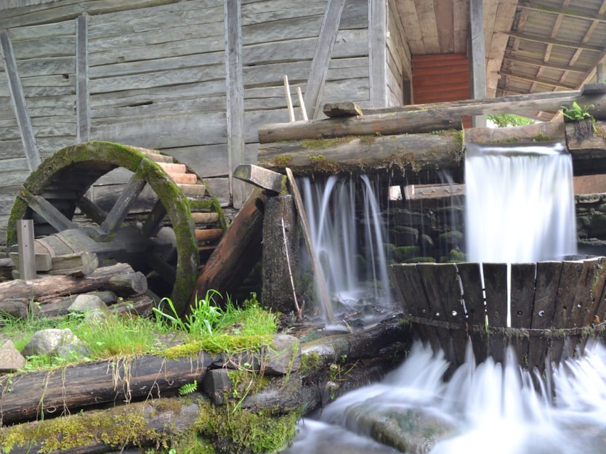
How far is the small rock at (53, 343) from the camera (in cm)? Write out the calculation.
Edges: (21, 351), (79, 339)
Physical size ≈ 35.7 cm
Apparent size = √((79 − 21)² + (351 − 339)²) = 59 px
Focal length ≈ 520 px
Distance = focal length × physical size / apparent size = 520 × 35.7 / 59 = 314.6 cm
